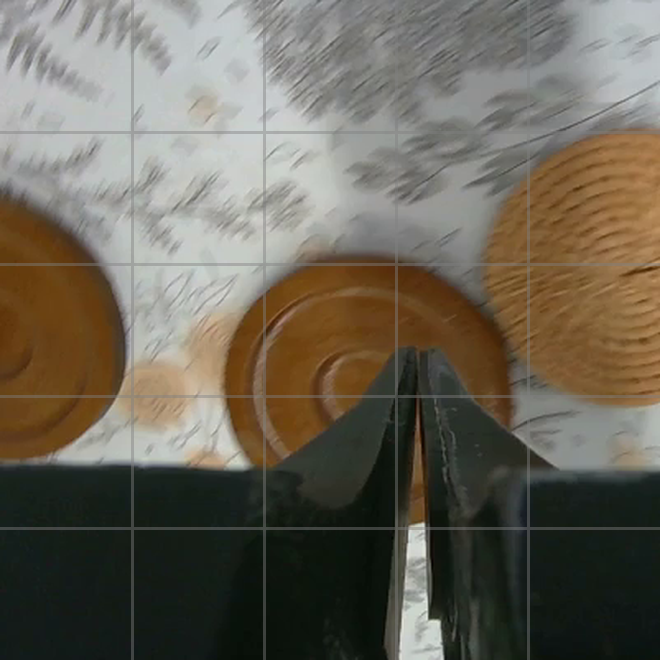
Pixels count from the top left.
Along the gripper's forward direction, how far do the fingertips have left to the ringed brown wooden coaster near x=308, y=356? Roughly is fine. Around 51 mm forward.
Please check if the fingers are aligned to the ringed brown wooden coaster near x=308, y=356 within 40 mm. No.
